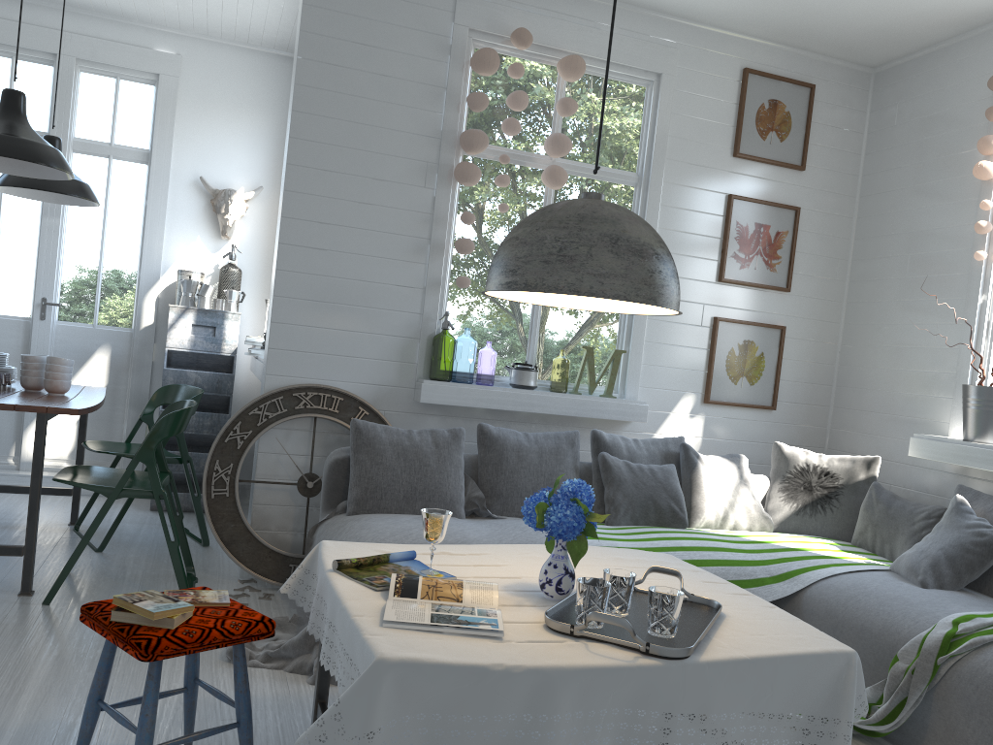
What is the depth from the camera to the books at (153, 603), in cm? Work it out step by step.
Edge pixels: (113, 598), (193, 609)
True span across the view ~ 23.0 cm
Span in the image = sqrt((193 - 113)**2 + (609 - 598)**2) = 81 px
Focal length ~ 860 px
Distance from the camera = focal length * true span / span in the image = 860 * 23.0 / 81 = 244.2 cm
